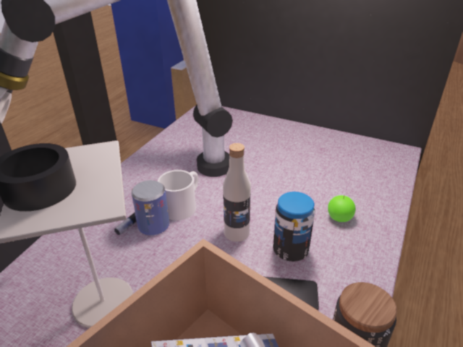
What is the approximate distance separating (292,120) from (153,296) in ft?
2.994

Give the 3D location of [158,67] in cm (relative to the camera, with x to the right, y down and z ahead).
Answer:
(-46.1, -67.3, 250.3)

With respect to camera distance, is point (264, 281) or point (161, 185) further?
point (161, 185)

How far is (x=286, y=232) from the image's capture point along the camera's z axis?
0.789 metres

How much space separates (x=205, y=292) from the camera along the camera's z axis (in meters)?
0.707

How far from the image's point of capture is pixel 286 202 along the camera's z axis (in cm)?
78.8

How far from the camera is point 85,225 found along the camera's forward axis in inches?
20.40

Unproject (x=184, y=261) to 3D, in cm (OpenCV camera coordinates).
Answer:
(-7.3, 13.8, 61.8)

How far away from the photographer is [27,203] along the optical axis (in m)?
0.528

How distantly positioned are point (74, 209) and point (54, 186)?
0.133 feet

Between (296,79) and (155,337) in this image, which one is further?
(296,79)

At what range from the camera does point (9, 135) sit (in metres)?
2.709

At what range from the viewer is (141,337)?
603mm

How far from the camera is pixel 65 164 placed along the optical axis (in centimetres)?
54.6

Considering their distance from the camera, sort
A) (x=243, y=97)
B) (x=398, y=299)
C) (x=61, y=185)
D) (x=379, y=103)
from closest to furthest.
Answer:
(x=61, y=185)
(x=379, y=103)
(x=243, y=97)
(x=398, y=299)

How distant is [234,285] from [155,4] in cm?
205.2
